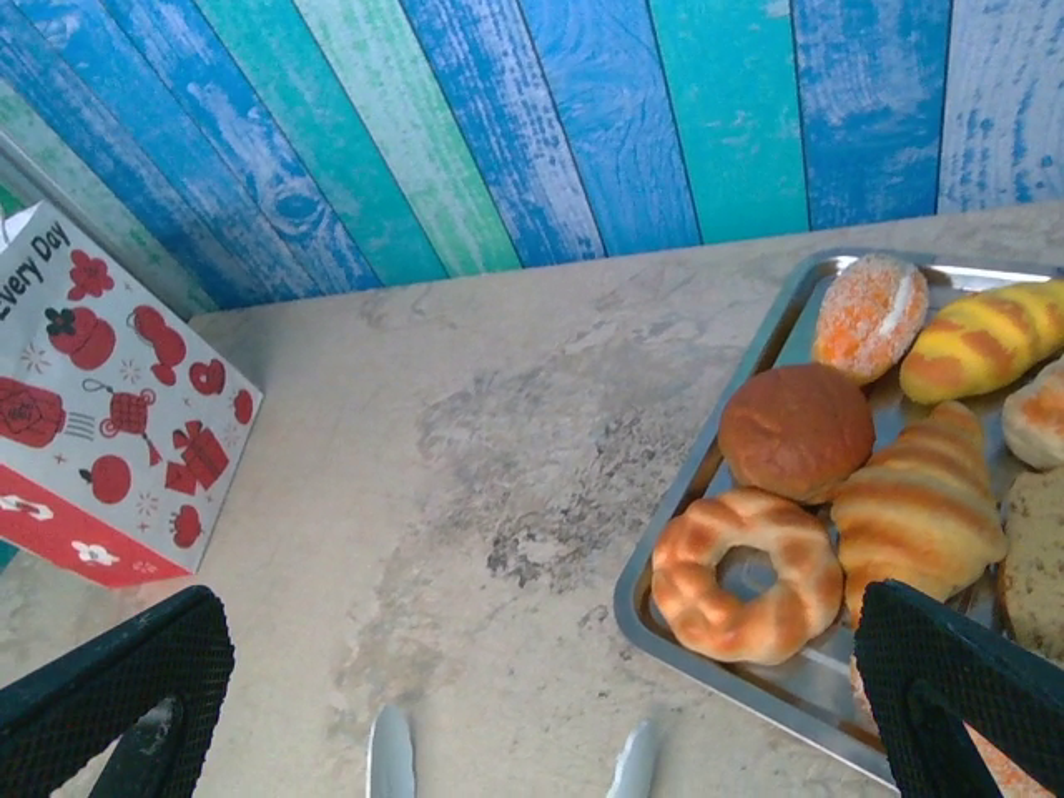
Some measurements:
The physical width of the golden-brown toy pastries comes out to 93 millimeters.
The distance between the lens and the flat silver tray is 398 millimeters.
